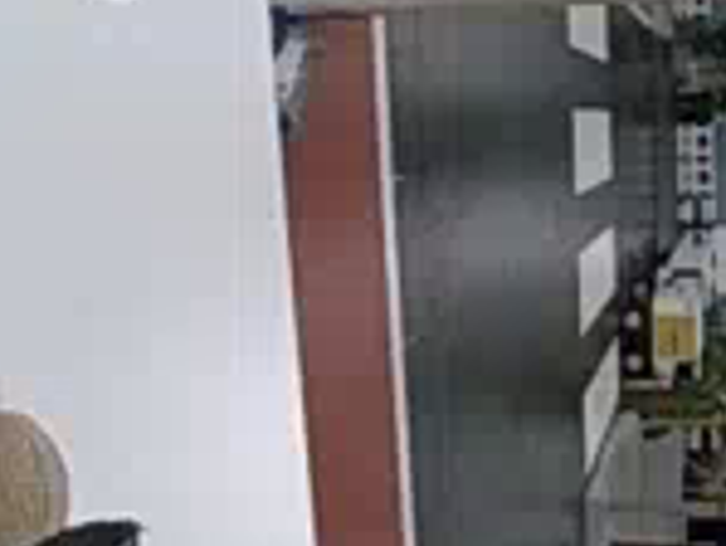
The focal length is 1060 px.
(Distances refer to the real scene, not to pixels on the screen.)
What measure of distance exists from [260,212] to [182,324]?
90mm

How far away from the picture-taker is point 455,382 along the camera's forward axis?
390.4 centimetres

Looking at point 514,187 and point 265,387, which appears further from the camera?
point 514,187

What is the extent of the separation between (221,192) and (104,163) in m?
0.089

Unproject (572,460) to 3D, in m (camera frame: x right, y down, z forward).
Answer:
(1.271, 1.133, 6.274)

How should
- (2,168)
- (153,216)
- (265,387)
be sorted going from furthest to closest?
(265,387), (153,216), (2,168)

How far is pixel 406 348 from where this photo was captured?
3.397 metres

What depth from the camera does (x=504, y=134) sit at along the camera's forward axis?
15.559ft

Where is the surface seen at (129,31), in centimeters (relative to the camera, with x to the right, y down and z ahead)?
(-8.7, -9.3, 42.8)

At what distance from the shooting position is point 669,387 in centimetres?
801.4

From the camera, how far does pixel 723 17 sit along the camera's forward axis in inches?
335.98

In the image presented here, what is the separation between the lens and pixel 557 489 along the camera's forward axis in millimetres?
5787

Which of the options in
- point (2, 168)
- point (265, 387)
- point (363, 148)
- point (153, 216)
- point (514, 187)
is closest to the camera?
point (2, 168)

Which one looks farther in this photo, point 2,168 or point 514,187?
point 514,187

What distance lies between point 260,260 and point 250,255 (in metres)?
0.012

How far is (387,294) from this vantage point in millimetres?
3244

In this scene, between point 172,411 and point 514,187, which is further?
point 514,187

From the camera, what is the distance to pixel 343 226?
9.579 ft

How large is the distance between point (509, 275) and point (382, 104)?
1782 mm

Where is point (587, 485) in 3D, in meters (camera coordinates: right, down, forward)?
(1.438, 1.357, 6.631)

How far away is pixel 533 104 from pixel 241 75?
5.028 m

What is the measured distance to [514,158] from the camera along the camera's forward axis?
16.226ft

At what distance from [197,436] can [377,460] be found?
269.7 centimetres
